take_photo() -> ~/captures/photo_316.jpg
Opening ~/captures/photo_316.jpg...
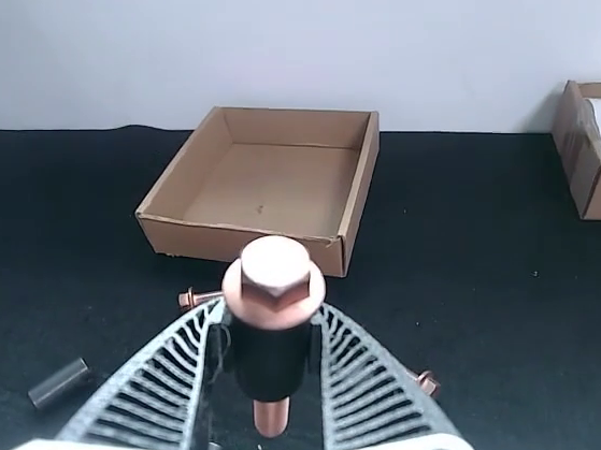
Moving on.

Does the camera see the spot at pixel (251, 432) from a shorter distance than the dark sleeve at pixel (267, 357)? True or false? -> false
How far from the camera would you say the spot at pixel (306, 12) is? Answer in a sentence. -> The depth is 16.4 inches.
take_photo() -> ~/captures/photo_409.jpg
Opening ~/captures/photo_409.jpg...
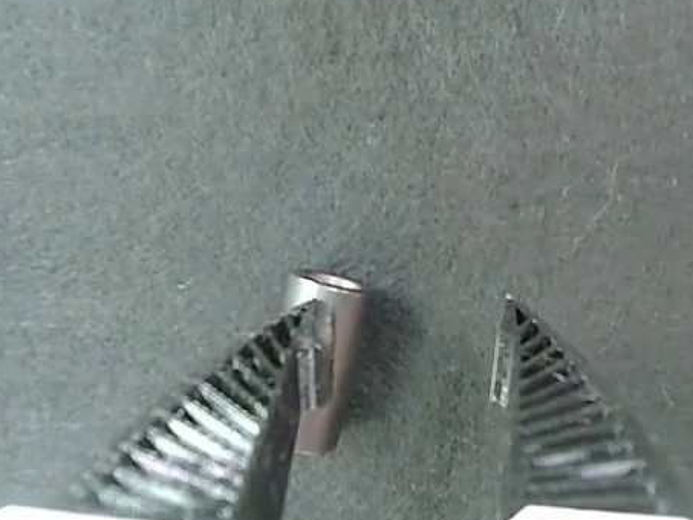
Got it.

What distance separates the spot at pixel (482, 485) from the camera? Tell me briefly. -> 5.7 inches.
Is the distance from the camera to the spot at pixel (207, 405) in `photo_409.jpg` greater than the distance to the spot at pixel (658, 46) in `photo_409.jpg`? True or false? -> false
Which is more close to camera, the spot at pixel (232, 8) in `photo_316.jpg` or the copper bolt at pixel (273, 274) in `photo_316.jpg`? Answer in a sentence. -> The nearer one is the copper bolt at pixel (273, 274) in `photo_316.jpg`.
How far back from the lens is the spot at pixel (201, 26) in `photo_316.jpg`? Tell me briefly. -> 17.4 inches.
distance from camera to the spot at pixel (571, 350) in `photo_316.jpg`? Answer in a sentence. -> The depth is 11.0 inches.
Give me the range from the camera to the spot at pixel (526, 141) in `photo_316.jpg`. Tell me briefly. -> About 17.1 inches.
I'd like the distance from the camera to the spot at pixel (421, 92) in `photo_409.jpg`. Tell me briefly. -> Roughly 5.5 inches.
